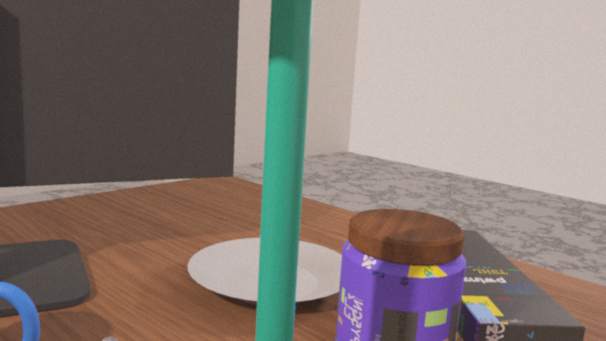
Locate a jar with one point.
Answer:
[400,277]

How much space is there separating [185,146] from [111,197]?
0.328 meters

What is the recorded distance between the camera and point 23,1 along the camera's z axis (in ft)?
1.662

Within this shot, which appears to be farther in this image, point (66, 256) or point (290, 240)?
point (66, 256)

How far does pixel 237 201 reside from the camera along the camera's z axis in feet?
2.922

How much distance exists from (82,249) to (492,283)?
1.506 feet

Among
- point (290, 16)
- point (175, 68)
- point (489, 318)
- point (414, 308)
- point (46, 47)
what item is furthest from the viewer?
point (175, 68)

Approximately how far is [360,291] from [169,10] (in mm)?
373

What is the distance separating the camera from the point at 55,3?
51.9 cm

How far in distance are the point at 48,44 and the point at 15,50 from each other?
0.093 ft

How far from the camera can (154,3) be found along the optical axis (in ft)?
1.831

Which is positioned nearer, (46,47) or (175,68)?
(46,47)

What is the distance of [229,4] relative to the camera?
0.593m

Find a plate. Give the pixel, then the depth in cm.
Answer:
[242, 266], 61.7 cm

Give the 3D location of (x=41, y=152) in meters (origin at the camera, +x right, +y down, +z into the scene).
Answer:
(-0.255, -0.018, 0.540)

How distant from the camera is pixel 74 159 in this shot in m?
0.555

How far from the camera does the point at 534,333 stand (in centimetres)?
38.0

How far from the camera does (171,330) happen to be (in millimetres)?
477

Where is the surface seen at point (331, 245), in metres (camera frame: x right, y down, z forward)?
(0.037, 0.097, 0.713)
